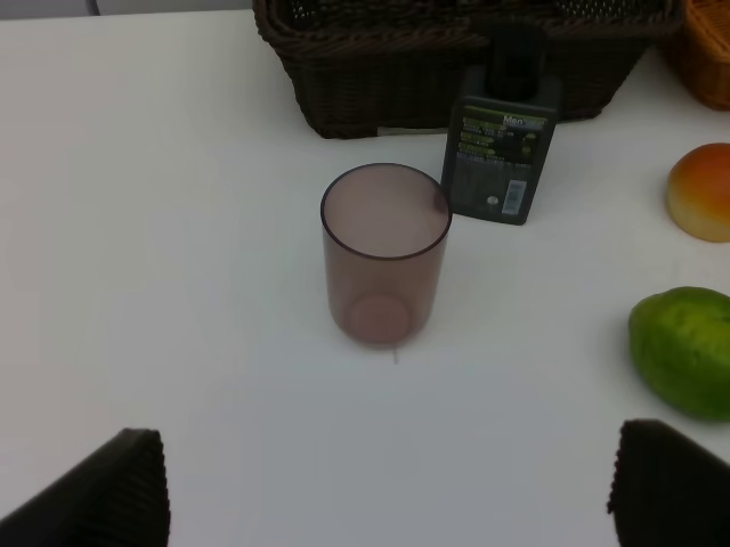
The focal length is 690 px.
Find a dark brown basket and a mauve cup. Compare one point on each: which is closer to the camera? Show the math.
Dark brown basket: pixel (371, 65), depth ≈ 46.4 cm
Mauve cup: pixel (386, 213), depth ≈ 38.9 cm
Depths: 38.9 < 46.4
Closer to the camera: mauve cup
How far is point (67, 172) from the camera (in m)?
0.49
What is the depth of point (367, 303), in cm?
37.6
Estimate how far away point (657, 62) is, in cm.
61.0
